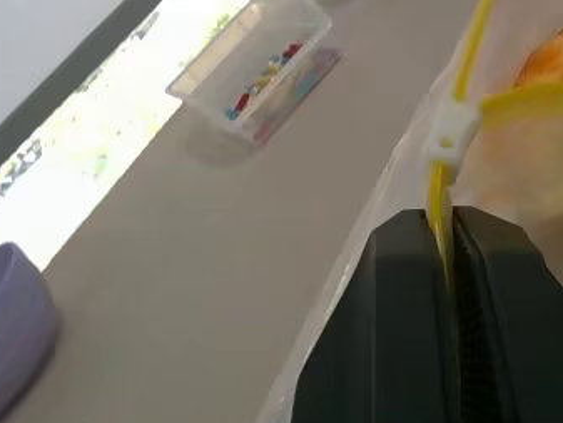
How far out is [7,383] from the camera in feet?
1.327

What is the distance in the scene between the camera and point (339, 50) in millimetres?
374

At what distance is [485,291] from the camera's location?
0.070 metres

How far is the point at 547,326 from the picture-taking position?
0.214ft

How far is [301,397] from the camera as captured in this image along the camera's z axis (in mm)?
67

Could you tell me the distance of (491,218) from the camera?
86 millimetres

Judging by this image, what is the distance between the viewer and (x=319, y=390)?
65 millimetres

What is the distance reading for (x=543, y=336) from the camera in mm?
64

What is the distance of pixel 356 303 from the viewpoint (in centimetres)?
7.2

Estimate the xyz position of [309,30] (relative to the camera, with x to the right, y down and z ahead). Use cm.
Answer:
(1.8, -11.2, 40.7)
